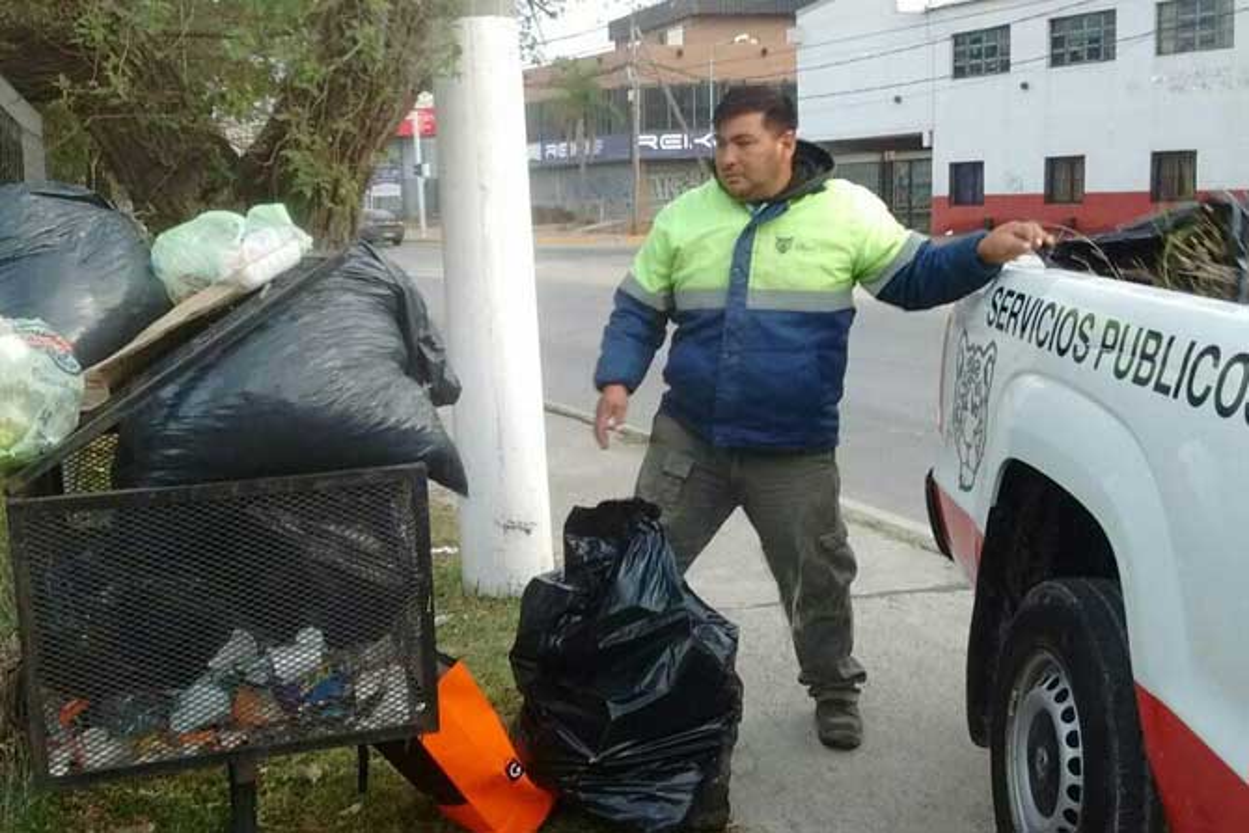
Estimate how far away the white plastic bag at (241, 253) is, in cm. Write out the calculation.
Edge pixels: (152, 267), (312, 238)
True size ≈ 36.2 cm
Apparent size = sqrt((312 - 152)^2 + (267 - 238)^2) = 163 px
Focal length ≈ 1430 px
Depth = focal length * true size / apparent size = 1430 * 36.2 / 163 = 317.6 cm
